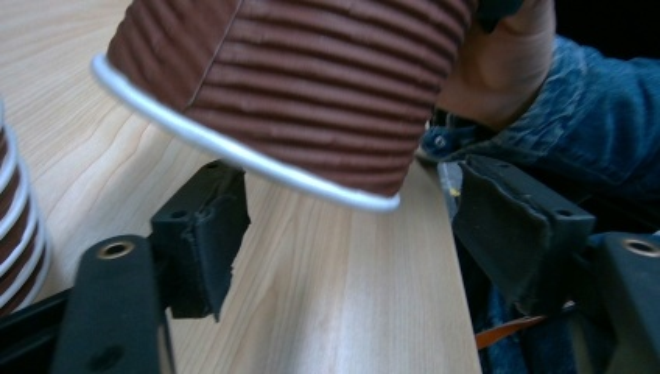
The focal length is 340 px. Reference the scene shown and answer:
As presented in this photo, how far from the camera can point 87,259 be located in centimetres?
6.8

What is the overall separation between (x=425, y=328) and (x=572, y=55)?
7.64 inches

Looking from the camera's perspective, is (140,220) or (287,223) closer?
(140,220)

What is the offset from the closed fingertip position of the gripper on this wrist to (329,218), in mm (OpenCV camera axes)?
(-11, 19, 115)

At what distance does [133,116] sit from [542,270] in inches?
9.91

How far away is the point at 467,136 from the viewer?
0.266m

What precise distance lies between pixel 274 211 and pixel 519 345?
7.42 inches

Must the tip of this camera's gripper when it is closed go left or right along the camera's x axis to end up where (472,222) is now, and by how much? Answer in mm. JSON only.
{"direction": "right", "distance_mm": 34}

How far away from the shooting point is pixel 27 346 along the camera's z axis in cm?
5.8

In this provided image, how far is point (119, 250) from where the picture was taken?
0.237 feet

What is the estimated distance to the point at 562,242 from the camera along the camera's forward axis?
7.5cm

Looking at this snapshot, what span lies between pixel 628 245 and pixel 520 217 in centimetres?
2.0

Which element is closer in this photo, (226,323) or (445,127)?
(226,323)

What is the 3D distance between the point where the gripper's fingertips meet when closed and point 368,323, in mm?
100

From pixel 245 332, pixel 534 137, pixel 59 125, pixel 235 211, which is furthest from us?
pixel 534 137

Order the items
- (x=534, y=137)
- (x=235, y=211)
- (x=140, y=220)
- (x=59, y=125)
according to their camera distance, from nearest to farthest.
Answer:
1. (x=235, y=211)
2. (x=140, y=220)
3. (x=59, y=125)
4. (x=534, y=137)

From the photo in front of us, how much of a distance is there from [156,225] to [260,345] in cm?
10.4

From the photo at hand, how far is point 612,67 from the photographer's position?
232 mm

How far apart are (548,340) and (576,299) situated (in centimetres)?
16.7

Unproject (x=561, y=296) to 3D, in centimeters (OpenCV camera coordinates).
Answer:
(5.5, 2.6, 8.0)

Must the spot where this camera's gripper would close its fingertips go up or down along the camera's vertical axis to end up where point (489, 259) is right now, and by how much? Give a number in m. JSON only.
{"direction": "down", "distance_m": 0.018}

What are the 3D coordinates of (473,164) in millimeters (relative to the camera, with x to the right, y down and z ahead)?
(44, -7, 103)

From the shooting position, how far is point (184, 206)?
78mm

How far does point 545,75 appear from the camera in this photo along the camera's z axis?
20.6 centimetres

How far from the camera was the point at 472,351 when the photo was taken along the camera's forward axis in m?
0.190

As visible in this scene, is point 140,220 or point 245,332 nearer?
point 245,332

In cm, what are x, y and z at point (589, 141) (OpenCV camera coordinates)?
(18.6, -3.3, 24.1)
